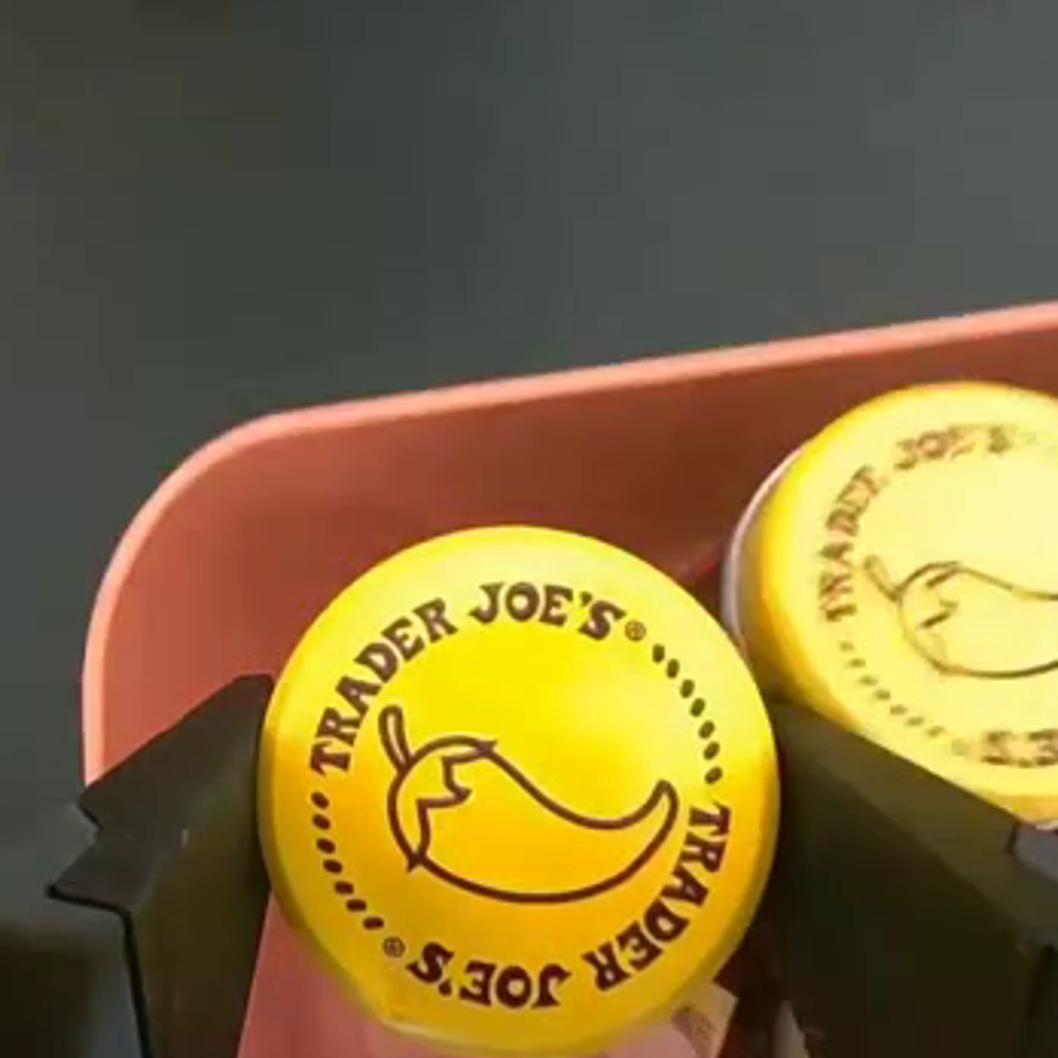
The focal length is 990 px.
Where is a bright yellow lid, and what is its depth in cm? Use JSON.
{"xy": [519, 775], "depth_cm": 8.6}
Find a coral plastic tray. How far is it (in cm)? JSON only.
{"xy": [626, 452], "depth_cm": 15.8}
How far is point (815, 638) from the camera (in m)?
0.103
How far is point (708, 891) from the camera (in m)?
0.085
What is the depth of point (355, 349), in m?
0.235
